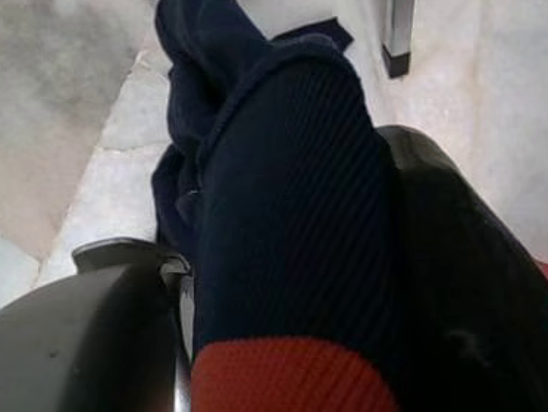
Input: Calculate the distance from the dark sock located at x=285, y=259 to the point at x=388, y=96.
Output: ~23.3in
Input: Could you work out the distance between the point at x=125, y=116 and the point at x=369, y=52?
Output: roughly 10.5in
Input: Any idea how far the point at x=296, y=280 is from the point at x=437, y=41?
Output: That's roughly 24.3in.
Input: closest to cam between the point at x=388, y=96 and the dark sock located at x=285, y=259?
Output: The dark sock located at x=285, y=259 sits closer.
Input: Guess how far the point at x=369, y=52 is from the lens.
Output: It's roughly 24.5in from the lens.
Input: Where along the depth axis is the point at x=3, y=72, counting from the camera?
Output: Around 23.8in.
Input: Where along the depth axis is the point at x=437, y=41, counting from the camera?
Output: I'd say 24.7in.
